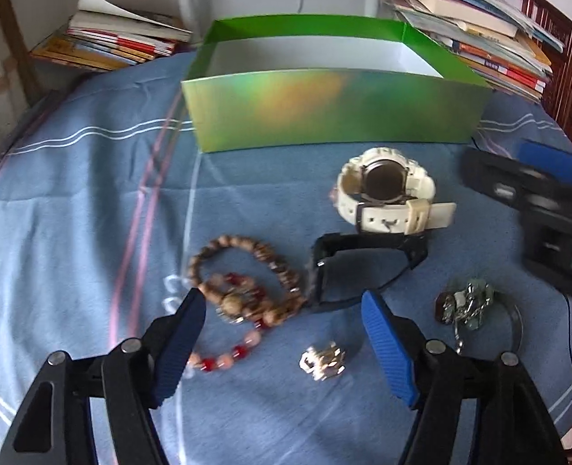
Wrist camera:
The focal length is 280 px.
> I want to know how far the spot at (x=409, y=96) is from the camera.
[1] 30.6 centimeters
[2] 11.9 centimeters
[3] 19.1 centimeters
[3] 19.1 centimeters
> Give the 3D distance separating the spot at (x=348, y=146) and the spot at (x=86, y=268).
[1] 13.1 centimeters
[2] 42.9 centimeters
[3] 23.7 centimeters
[3] 23.7 centimeters
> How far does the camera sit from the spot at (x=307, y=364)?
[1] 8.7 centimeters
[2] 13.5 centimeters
[2] 13.5 centimeters
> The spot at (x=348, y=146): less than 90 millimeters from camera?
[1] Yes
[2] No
[2] No
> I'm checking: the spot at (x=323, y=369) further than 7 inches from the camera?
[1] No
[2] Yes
[1] No
